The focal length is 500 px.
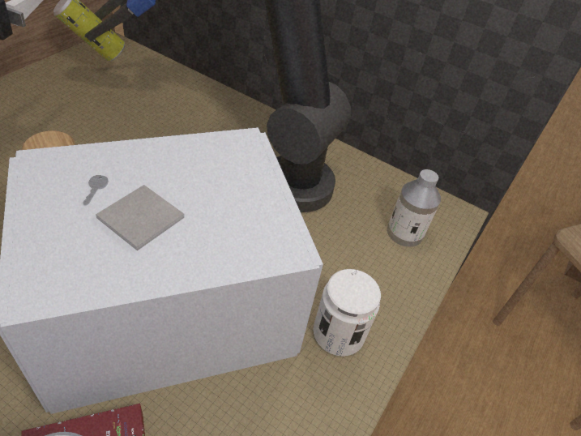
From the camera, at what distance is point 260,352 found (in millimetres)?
663

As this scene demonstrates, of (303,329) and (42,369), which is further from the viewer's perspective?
(303,329)

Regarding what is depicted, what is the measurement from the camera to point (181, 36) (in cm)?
122.5

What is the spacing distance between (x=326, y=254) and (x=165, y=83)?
0.58 metres

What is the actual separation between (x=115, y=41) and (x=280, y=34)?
0.45 m

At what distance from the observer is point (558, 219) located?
7.107ft

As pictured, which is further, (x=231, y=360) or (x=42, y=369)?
(x=231, y=360)

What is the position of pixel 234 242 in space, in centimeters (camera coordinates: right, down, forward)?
(-6.4, 2.8, 56.7)

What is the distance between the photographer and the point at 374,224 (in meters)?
0.90

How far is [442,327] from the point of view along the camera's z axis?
171.3 centimetres

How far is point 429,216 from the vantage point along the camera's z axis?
2.698 ft

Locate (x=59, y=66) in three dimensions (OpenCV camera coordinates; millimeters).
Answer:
(-529, -348, 1131)

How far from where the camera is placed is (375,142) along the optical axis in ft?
3.55

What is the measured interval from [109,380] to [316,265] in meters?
0.29

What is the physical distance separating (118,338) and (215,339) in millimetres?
117

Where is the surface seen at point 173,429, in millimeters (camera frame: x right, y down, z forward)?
(-146, 262, 617)

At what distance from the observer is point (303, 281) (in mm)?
567

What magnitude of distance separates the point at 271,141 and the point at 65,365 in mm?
458

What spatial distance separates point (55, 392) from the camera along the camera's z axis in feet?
1.90

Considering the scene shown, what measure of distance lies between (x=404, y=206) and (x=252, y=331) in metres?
0.35
